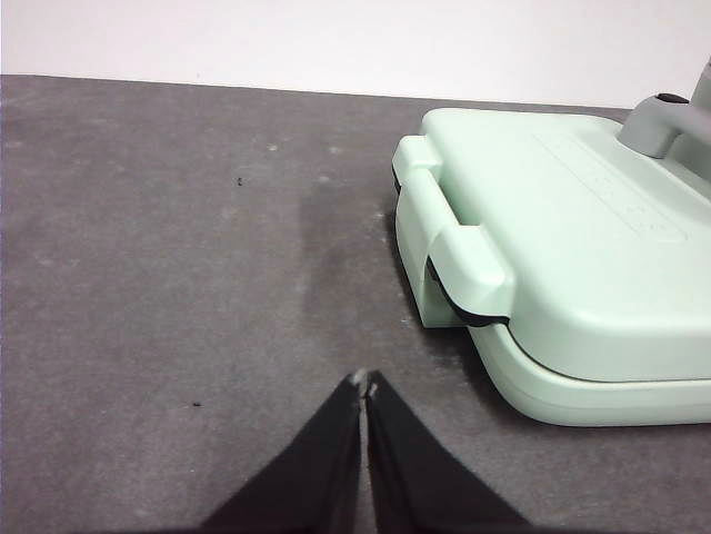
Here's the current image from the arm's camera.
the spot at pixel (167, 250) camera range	35.0 cm.
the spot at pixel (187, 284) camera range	32.4 cm.
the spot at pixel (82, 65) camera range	62.3 cm.
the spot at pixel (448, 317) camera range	29.5 cm.
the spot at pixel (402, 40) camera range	65.6 cm.
